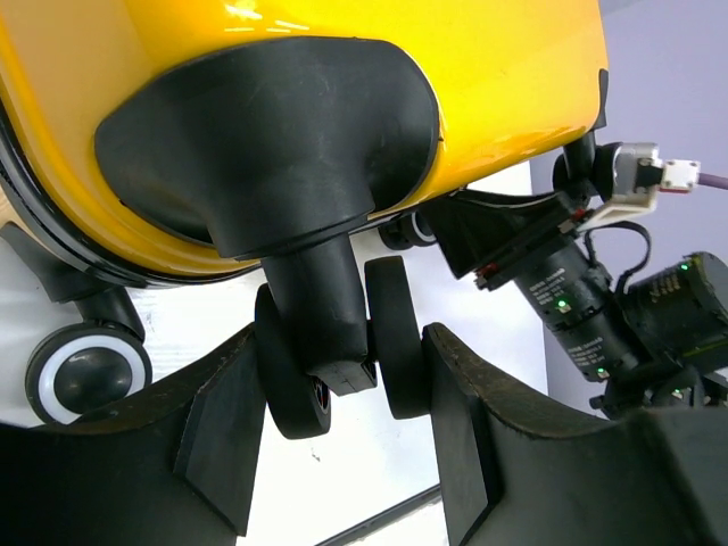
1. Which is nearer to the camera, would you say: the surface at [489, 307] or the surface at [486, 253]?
The surface at [486, 253].
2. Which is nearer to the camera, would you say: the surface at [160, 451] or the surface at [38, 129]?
The surface at [160, 451].
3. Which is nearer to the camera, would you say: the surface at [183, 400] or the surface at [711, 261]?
The surface at [183, 400].
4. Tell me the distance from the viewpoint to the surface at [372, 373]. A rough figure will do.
~13 cm.
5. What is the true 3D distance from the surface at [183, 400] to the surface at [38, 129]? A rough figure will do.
~8 cm.
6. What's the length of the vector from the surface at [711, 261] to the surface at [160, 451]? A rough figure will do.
~35 cm.
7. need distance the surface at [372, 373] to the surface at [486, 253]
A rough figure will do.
~24 cm.
